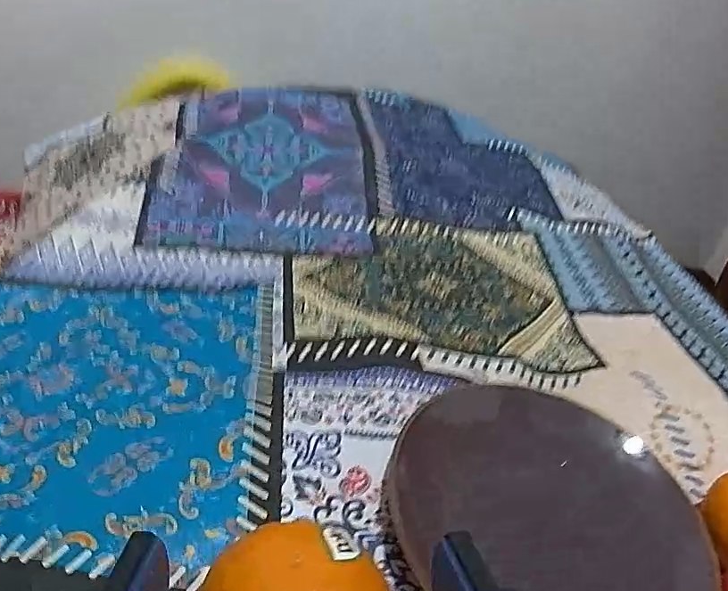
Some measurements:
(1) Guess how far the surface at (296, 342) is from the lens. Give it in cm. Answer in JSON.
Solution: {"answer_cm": 34.3}
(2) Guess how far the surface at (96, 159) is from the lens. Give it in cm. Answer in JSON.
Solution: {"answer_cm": 53.2}
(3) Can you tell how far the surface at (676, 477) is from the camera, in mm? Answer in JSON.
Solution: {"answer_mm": 300}
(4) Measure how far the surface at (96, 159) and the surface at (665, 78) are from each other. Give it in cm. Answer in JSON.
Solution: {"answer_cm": 173.9}
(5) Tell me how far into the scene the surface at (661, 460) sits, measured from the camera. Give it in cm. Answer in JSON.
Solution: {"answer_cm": 31.0}
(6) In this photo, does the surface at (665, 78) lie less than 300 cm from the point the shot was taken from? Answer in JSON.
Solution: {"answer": true}
